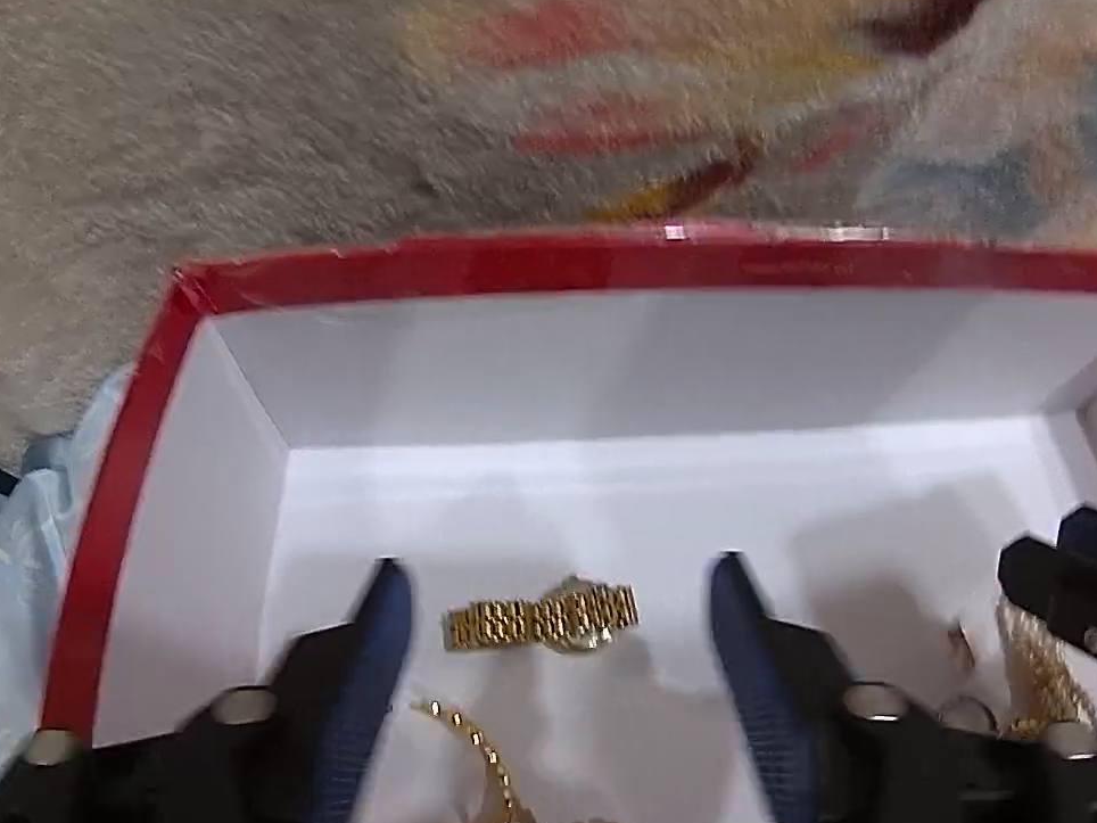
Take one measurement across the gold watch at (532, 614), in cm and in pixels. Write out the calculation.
True size ≈ 5.7 cm
Edges: (445, 614), (638, 614)
Size in the image = 638 − 445 = 193 px
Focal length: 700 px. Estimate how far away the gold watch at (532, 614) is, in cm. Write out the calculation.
Depth = focal length × true size ÷ size in the image = 700 × 5.7 ÷ 193 = 20.7 cm
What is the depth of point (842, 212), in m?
0.215
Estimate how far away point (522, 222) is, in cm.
20.3
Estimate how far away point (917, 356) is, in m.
0.203
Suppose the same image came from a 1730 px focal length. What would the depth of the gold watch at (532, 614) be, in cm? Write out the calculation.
Depth = focal length × true size ÷ size in the image = 1730 × 5.7 ÷ 193 = 51.1 cm
